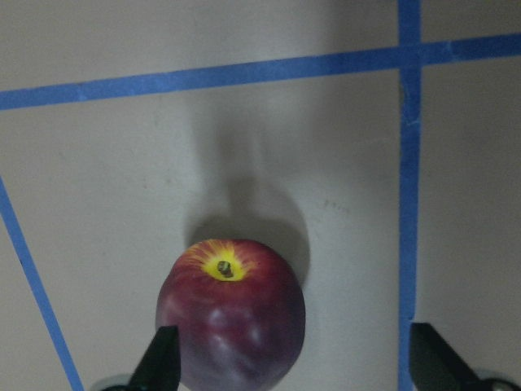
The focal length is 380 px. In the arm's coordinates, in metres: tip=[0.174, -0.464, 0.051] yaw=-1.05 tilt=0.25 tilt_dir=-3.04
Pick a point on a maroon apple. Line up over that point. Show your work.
Maroon apple: at (229, 314)
Spot straight below the gripper: (294, 285)
Gap right in the image: about -0.029 m
Gap up in the image: about -0.001 m
Image right, in the arm's axes = (cos(yaw), sin(yaw)) = (cos(-1.05), sin(-1.05)) = (0.498, -0.867)
Image up, in the arm's axes = (-sin(yaw), cos(yaw)) = (0.867, 0.498)
Move = gap right * image right + gap up * image up = -0.029 * (0.498, -0.867) + (-0.001) * (0.867, 0.498) = (-0.015, 0.025) m
Target = tip + move = (0.174, -0.464) + (-0.015, 0.025) = (0.159, -0.439) m
Distance to move = sqrt((-0.015)^2 + 0.025^2) = 0.029 m
Lined up before the move (within 0.02 m)? 0.029 >= 0.02, so no
